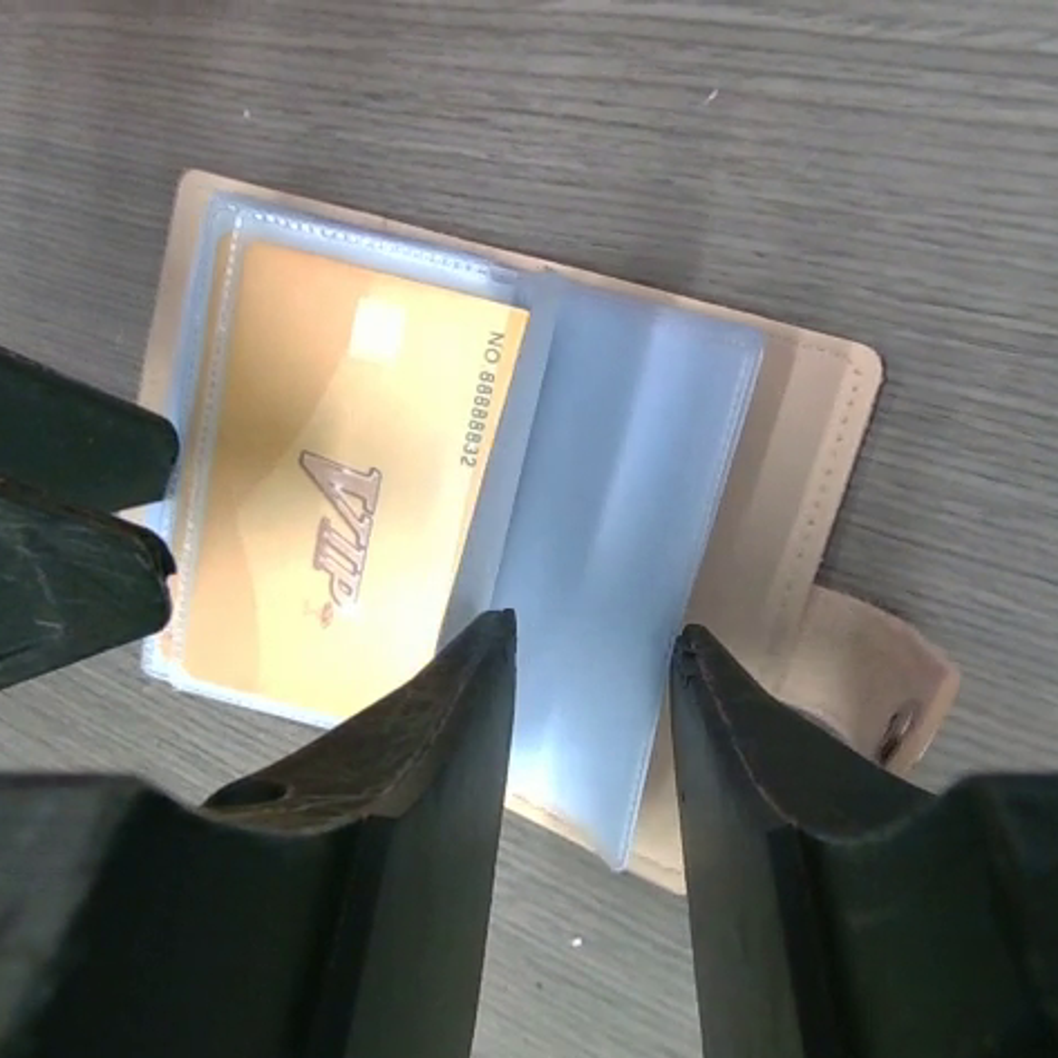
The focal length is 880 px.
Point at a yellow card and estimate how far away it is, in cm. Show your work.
Location: (365, 379)
Edges: (265, 698), (378, 274)
Apparent size = √((378 − 265)² + (698 − 274)²) = 439 px
Real size ≈ 8.5 cm
Depth = focal length × real size / apparent size = 880 × 8.5 / 439 = 17.0 cm
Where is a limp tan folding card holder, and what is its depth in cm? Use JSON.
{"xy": [837, 658], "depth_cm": 15.0}
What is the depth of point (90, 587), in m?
0.105
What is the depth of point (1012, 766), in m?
0.140
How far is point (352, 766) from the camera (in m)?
0.085
